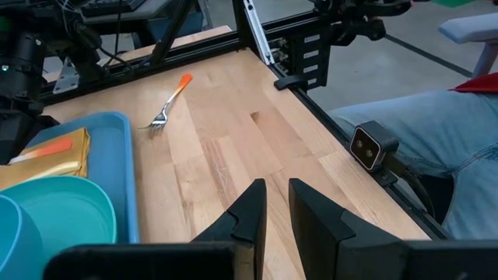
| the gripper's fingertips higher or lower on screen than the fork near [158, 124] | lower |
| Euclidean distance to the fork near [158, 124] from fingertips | 37.0 centimeters |
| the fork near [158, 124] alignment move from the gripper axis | 17.1 centimeters left, 6.3 centimeters down |
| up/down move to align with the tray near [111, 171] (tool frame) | 11.3 centimeters down |
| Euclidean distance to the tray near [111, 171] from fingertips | 34.4 centimeters |
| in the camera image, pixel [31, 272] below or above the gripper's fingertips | below |
